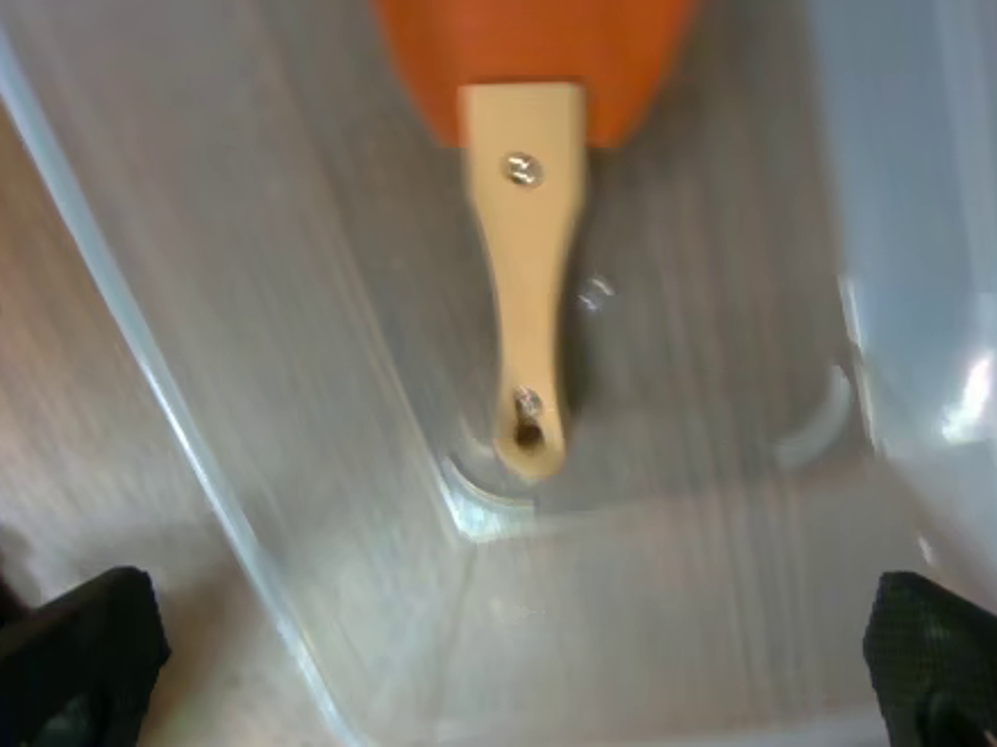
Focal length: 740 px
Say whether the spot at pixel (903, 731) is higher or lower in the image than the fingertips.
Lower.
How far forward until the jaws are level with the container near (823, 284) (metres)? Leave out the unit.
0.157
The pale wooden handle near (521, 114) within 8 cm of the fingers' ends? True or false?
False.
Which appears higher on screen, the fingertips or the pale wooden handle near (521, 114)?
The pale wooden handle near (521, 114).
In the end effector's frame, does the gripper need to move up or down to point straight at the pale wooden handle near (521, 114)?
up
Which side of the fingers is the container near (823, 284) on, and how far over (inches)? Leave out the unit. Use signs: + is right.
4.1
